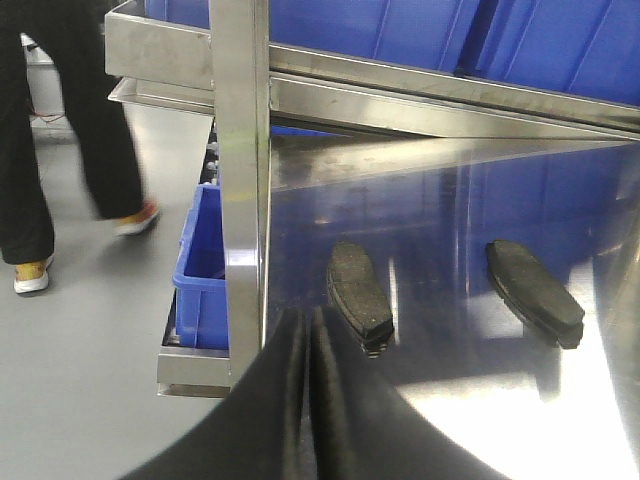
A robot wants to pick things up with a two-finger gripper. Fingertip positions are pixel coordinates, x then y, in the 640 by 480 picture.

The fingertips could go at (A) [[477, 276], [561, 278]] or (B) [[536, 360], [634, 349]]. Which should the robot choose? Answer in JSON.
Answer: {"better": "A", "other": "misses"}

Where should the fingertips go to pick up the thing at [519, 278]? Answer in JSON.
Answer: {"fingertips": [[483, 300], [573, 280]]}

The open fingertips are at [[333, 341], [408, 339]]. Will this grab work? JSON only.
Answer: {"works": false, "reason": "slips"}

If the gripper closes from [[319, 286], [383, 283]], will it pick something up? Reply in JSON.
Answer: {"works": true}

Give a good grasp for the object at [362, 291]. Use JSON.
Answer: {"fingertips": [[313, 290], [391, 287]]}

